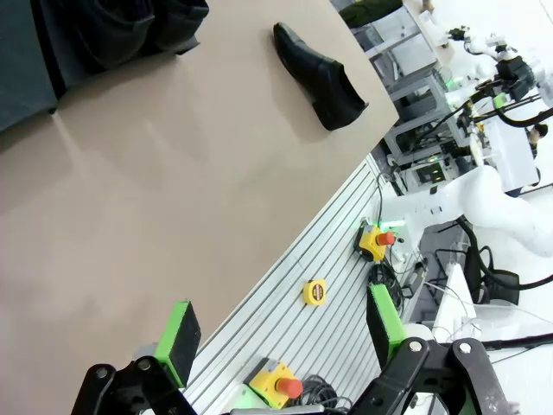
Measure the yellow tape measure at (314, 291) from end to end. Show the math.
Actual size ≈ 5.8 cm
Endpoints: (314, 280), (314, 305)
Size in the image = 305 - 280 = 25 px
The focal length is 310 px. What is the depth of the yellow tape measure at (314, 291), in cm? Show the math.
Distance = focal length * actual size / size in the image = 310 * 5.8 / 25 = 71.9 cm
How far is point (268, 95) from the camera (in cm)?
57.2
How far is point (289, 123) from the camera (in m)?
0.593
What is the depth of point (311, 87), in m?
0.625
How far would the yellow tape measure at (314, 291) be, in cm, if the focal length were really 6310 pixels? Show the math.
Distance = focal length * actual size / size in the image = 6310 * 5.8 / 25 = 1463.9 cm
